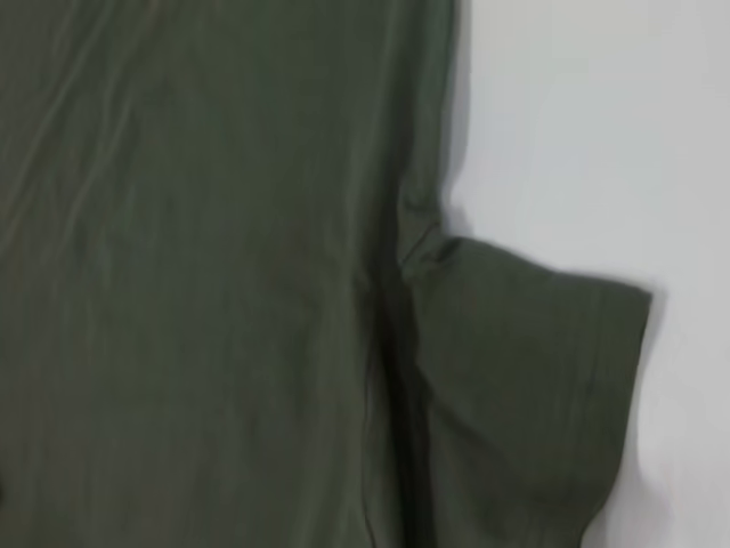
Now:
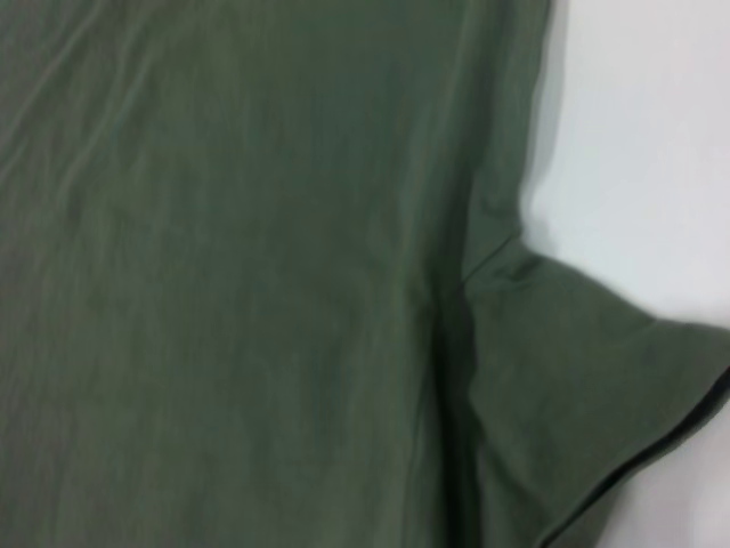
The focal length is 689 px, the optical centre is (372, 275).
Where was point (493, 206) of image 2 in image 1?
[418, 200]
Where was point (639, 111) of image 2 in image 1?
[530, 106]
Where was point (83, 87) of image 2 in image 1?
[77, 132]
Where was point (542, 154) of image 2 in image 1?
[456, 151]
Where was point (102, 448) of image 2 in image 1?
[122, 441]
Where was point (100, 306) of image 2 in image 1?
[109, 322]
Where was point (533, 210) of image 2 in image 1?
[452, 201]
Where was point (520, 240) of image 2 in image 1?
[440, 228]
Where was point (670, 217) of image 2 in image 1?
[558, 194]
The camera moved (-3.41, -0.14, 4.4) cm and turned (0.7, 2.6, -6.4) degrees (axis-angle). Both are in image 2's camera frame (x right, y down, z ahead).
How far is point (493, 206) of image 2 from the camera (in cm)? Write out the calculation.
Same point in image 1: (418, 200)
Lens distortion: small
Without the rotation = (418, 200) rotated by (-0.7, -2.6, 6.4) degrees = (394, 212)
Disparity in x = 394 − 493 = -99 px
Pixels from centre = 394 − 372 = 22 px
Depth = (focal length × move right − pixels from centre × move ahead) / disparity = (689 × (-3.41) − 22 × 4.4) / (-99) = (-2349.49 − 96.8) / (-99) = -2446.29 / (-99) = 24.7 cm
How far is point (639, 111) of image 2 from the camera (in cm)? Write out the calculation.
Same point in image 1: (530, 106)
Lens distortion: small
Without the rotation = (530, 106) rotated by (-0.7, -2.6, 6.4) degrees = (514, 133)
Disparity in x = 514 − 639 = -125 px
Pixels from centre = 514 − 372 = 142 px
Depth = (focal length × move right − pixels from centre × move ahead) / disparity = (689 × (-3.41) − 142 × 4.4) / (-125) = (-2349.49 − 624.8) / (-125) = -2974.29 / (-125) = 23.8 cm
